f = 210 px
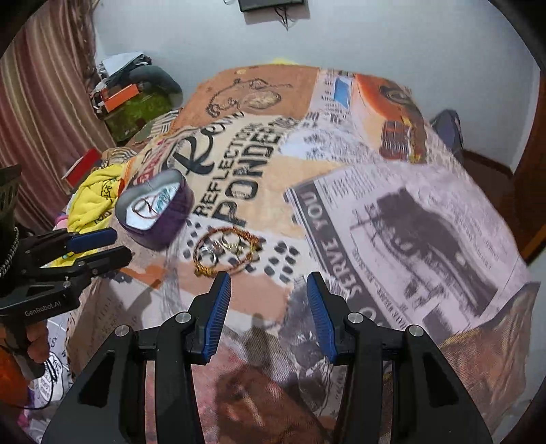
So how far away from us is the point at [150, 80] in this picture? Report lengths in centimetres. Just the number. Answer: 115.5
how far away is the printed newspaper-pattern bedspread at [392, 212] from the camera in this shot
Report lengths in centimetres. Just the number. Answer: 19.9
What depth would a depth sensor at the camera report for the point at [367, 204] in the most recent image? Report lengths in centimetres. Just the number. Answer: 21.1
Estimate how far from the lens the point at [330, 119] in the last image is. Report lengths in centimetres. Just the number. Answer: 43.5
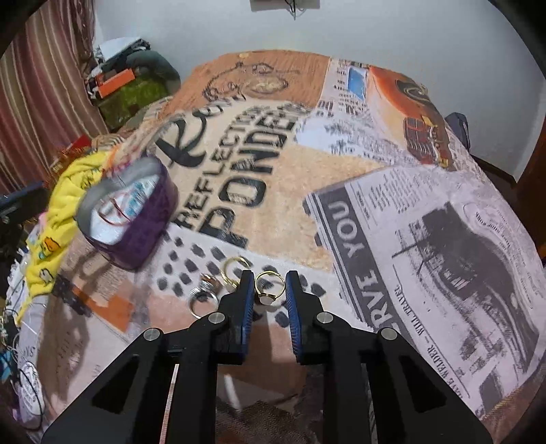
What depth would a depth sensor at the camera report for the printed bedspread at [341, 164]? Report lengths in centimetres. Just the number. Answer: 17.1
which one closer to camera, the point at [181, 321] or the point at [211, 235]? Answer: point at [181, 321]
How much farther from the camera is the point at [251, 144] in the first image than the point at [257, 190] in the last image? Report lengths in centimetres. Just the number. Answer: 11.1
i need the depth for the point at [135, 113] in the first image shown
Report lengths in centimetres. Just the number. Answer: 120.1
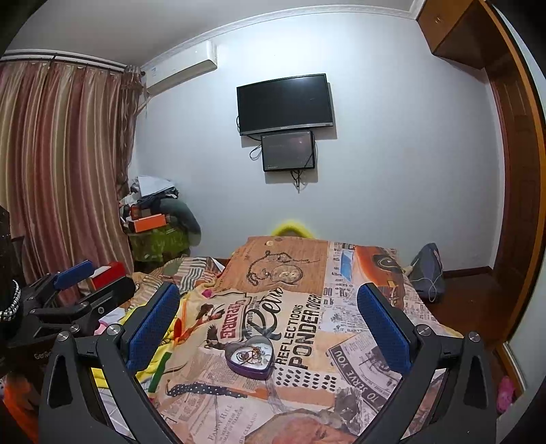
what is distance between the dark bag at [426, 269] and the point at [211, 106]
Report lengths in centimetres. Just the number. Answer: 225.0
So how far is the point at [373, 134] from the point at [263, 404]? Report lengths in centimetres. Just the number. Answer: 167.4
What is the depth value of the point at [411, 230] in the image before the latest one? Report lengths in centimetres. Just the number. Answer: 14.0
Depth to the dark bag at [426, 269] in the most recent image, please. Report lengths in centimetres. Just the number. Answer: 122.5
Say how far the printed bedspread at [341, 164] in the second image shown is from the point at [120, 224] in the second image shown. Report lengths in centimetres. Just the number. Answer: 19.3
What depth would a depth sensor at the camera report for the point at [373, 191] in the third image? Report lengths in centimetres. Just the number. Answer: 144.5
